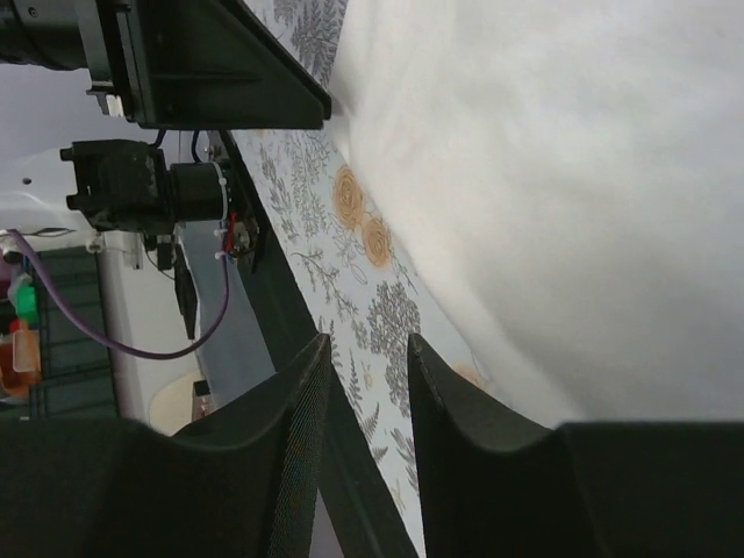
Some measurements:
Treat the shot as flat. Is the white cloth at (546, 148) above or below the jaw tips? above
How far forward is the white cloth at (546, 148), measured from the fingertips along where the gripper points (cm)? approximately 5.0 centimeters
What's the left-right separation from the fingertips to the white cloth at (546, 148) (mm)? right 59 millimeters
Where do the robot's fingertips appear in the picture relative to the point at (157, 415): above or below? above
